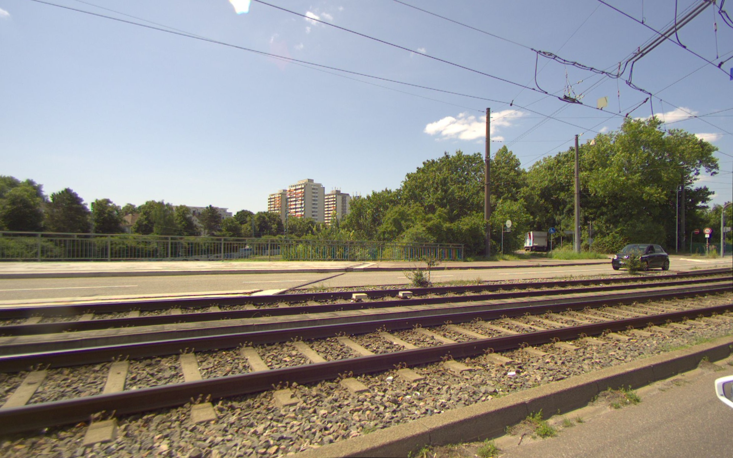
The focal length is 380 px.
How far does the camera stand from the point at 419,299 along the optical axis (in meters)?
7.57

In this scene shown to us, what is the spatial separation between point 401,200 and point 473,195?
20.3 ft

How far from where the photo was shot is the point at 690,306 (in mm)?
7759

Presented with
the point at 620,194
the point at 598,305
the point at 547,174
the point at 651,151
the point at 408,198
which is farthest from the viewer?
the point at 547,174

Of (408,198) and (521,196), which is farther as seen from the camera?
(521,196)

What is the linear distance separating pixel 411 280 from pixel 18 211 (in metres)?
97.0

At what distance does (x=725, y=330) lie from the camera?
17.3 feet

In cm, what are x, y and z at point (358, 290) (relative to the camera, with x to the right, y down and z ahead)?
(-24, 129, 855)

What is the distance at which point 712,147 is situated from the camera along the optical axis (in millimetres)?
50769

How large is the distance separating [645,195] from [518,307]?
52.5 m

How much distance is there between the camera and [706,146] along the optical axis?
48814 millimetres

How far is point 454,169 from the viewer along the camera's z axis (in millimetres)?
38258

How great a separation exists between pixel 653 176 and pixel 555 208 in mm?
16247

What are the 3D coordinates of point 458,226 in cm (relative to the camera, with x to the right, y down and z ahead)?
(674, -36, 2839)

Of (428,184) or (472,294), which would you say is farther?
(428,184)

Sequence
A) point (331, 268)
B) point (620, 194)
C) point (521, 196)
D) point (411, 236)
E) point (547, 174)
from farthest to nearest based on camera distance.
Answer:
point (547, 174) → point (620, 194) → point (521, 196) → point (411, 236) → point (331, 268)

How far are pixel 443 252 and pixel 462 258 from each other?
8.63ft

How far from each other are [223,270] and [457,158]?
31.5 m

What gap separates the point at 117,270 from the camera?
13334 mm

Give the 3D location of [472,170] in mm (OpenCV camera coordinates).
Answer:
(10558, -6029, 38641)

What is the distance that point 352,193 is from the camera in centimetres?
3550

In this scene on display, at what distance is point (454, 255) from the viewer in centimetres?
2744

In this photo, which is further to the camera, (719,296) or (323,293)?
(719,296)
